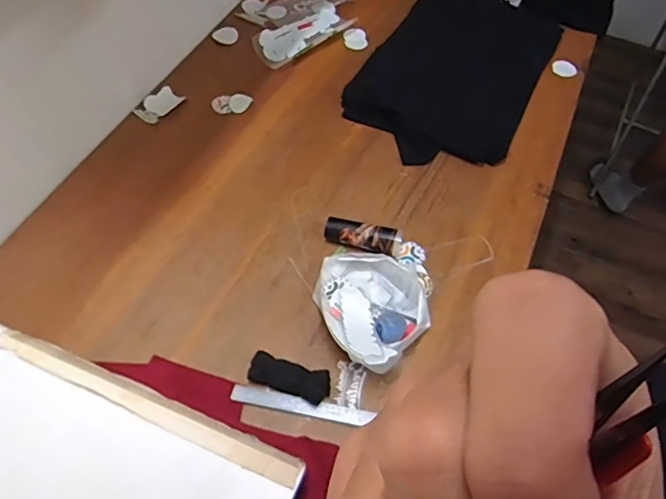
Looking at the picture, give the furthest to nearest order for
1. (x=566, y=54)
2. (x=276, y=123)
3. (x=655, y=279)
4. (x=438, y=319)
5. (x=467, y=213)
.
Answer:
(x=655, y=279) > (x=566, y=54) > (x=276, y=123) > (x=467, y=213) > (x=438, y=319)

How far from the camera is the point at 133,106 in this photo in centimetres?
117.7

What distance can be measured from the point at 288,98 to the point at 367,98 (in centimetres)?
18.2

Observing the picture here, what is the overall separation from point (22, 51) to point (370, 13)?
0.80m

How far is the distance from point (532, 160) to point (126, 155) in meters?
0.87

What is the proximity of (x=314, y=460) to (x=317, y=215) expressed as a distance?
478mm

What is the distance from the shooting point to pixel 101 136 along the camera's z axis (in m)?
1.15

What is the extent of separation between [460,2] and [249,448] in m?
1.18

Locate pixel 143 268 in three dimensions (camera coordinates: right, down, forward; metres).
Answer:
(-0.344, 0.034, 0.987)

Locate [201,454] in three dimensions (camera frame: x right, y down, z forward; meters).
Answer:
(-0.155, 0.244, 0.638)

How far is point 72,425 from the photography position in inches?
26.02

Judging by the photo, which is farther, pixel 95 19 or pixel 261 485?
pixel 95 19

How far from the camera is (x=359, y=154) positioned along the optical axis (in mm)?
1122

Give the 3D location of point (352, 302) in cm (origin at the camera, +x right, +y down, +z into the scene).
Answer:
(3.5, 9.1, 91.3)

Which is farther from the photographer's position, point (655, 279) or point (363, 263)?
point (655, 279)

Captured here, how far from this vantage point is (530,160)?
1103mm

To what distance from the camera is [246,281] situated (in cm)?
96.8

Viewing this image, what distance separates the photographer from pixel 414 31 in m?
1.32

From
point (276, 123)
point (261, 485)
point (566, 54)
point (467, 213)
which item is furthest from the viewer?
point (566, 54)

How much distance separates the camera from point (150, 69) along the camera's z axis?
47.05 inches

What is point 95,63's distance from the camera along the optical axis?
1095mm

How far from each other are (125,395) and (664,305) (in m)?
1.87

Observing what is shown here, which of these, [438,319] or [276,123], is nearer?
[438,319]
